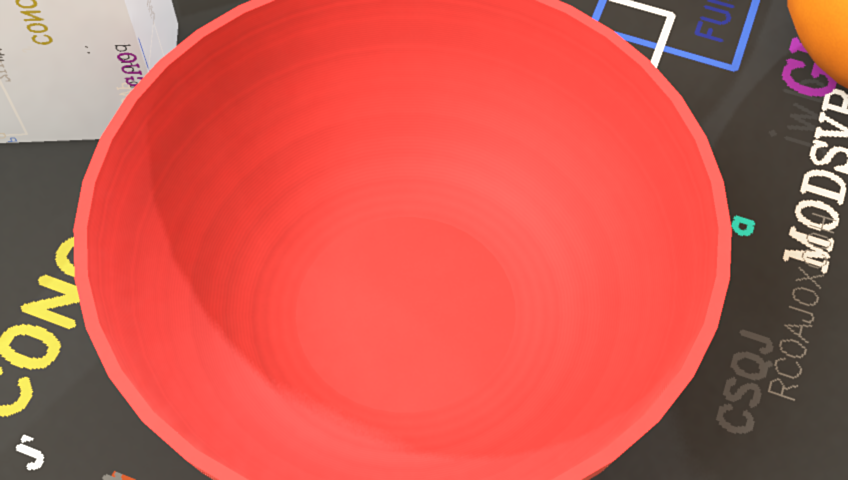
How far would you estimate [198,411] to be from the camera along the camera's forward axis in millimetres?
267

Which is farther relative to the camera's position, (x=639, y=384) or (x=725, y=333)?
(x=725, y=333)

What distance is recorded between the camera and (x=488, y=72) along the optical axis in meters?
0.316

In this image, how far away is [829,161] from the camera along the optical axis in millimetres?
338

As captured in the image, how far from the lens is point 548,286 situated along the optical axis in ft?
1.013

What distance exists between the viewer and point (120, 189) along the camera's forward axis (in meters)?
0.277

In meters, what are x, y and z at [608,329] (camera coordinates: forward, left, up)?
(0.290, -0.048, -0.023)

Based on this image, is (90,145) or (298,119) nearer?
(298,119)

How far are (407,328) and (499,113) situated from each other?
0.222 ft

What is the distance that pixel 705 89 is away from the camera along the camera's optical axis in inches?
13.88

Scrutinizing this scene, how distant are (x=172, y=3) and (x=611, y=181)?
16.4 centimetres

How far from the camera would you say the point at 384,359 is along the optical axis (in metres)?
0.299

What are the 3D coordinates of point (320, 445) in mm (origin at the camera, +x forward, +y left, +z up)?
(281, 26, -52)

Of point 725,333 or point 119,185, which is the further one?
point 725,333

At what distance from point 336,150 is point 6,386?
0.112 meters

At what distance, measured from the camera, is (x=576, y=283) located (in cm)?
30.5

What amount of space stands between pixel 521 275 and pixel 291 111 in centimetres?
8.0

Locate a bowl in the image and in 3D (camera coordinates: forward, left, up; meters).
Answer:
(402, 243), at (0.318, 0.006, -0.001)
